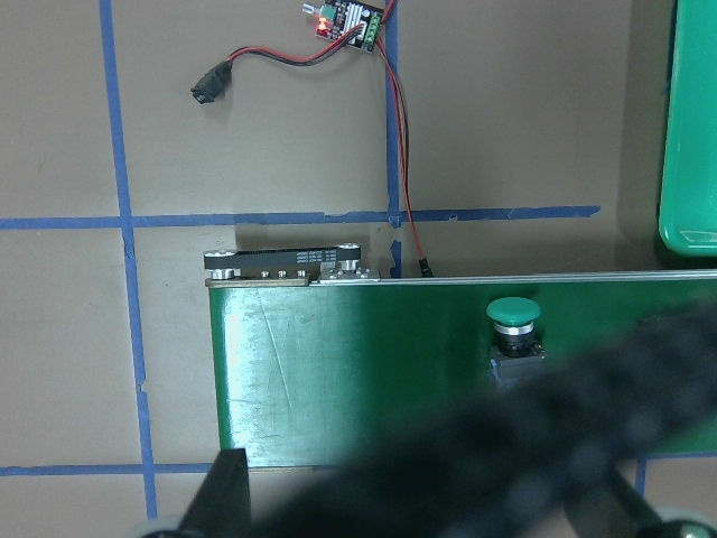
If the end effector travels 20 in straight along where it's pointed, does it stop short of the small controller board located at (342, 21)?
No
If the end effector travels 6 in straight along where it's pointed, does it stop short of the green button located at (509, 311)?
Yes
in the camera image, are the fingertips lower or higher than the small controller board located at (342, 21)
Lower
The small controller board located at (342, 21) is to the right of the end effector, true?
No
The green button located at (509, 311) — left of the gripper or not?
No
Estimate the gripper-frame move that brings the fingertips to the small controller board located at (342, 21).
Left: 1.2 in / up: 9.2 in / forward: 11.9 in
